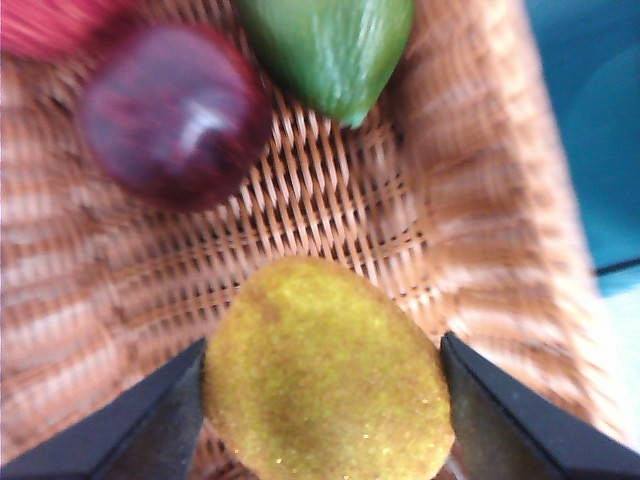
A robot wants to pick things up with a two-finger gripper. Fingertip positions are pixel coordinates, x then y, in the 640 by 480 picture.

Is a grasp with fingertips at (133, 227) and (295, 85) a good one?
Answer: No

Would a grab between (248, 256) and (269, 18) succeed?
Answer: No

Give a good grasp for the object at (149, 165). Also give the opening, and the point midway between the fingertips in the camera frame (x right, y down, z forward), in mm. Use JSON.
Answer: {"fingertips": [[78, 76], [286, 170]], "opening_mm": 77, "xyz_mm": [-49, -40, 157]}

